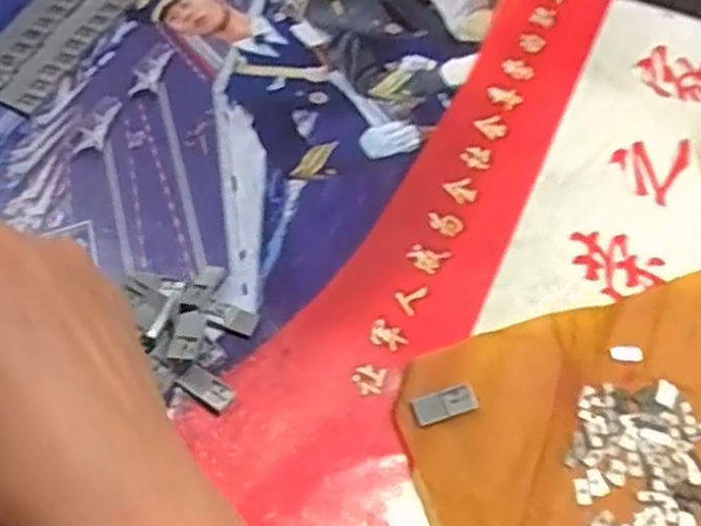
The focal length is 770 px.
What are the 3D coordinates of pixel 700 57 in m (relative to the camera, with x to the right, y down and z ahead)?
(0.223, -0.129, 0.535)

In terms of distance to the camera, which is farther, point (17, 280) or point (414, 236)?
point (414, 236)

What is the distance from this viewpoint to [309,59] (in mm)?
507

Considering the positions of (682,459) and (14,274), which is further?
(682,459)

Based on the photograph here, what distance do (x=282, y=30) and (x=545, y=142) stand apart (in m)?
0.18

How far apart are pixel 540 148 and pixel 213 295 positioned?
0.717ft

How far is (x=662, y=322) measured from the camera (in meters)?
0.40

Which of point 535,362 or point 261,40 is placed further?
point 261,40

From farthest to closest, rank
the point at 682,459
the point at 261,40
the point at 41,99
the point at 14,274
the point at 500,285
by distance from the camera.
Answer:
1. the point at 261,40
2. the point at 41,99
3. the point at 500,285
4. the point at 682,459
5. the point at 14,274

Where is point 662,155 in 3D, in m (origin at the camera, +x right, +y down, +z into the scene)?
(0.183, -0.061, 0.485)

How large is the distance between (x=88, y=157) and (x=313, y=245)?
0.14m

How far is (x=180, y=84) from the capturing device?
1.587 ft

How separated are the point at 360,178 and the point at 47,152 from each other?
0.18 meters

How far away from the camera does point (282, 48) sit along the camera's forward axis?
51.5 centimetres

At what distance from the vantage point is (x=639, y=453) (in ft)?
1.20

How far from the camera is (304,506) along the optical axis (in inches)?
13.35

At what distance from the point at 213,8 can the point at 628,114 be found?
272 millimetres

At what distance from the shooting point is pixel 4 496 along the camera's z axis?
0.547 ft

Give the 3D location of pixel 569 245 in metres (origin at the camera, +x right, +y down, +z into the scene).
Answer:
(0.119, -0.008, 0.439)

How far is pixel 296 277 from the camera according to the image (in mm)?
407

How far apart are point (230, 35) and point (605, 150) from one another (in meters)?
0.24

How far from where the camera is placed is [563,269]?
0.43 metres

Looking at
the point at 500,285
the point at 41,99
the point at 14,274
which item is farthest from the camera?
the point at 41,99
